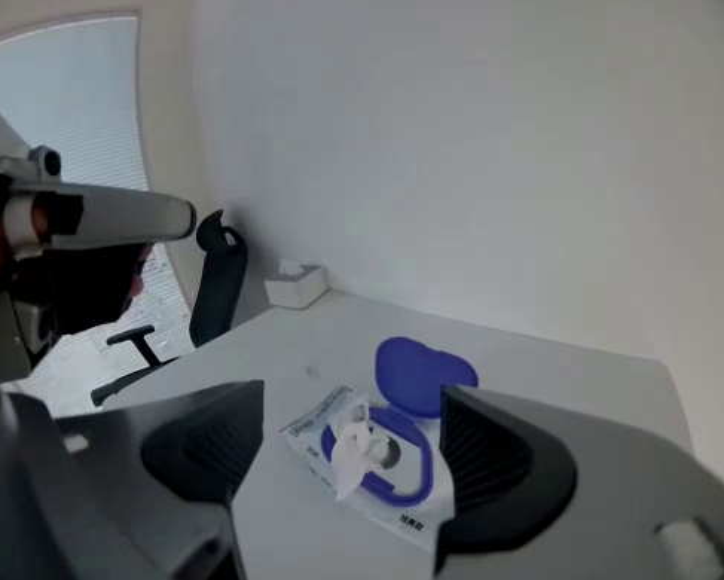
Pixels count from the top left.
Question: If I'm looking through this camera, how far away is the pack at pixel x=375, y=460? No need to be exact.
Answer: 17 centimeters.

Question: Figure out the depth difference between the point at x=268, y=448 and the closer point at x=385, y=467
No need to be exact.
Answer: 4 centimeters.

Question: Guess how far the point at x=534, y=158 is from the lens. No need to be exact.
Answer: 22 centimeters.

